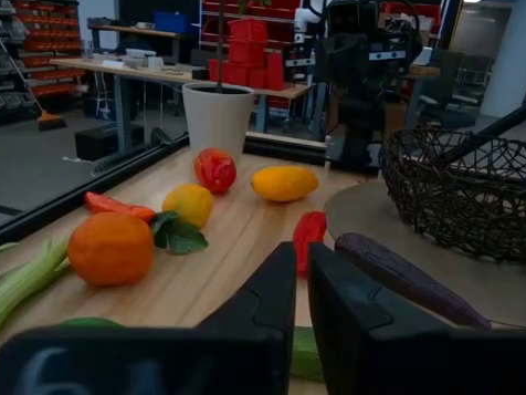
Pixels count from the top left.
How much should the claw move across and up or down to aim at the dark purple eggplant in millimetres? Use signs: + is right and up.

[107, -141]

Could you tell me how far to the left or right the long red chili pepper at pixel column 309, row 229 is from the fingers in millimetres? Count right as positive.

31

